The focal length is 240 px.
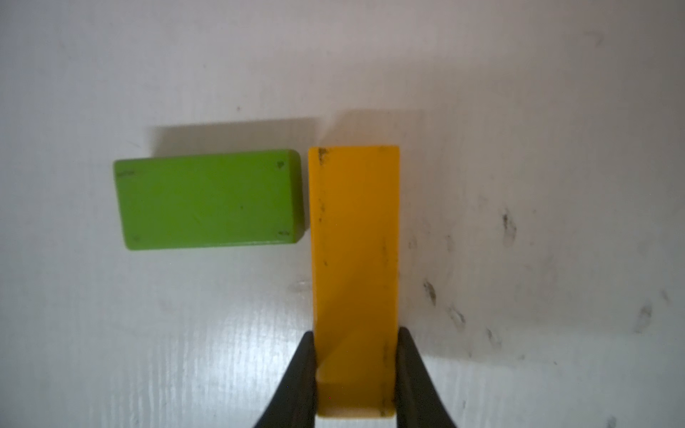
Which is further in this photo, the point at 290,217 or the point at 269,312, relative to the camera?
the point at 269,312

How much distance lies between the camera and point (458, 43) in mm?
85

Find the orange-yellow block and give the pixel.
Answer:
[355, 222]

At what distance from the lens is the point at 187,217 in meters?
0.077

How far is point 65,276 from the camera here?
0.096m

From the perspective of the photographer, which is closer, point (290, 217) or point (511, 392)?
point (290, 217)

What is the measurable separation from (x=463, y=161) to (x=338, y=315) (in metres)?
0.069

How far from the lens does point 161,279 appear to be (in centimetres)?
9.6

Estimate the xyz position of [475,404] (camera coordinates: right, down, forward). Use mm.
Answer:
(55, 76, 101)

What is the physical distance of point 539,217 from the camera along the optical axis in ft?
0.300

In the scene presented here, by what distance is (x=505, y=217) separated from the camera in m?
0.092

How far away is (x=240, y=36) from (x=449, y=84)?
0.248ft

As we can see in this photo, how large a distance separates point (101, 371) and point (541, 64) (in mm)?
205

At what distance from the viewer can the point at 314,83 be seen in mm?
86

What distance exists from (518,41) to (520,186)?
0.156 feet

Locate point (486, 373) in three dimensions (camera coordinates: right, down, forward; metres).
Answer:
(0.058, 0.063, 0.099)

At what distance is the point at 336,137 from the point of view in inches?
3.51
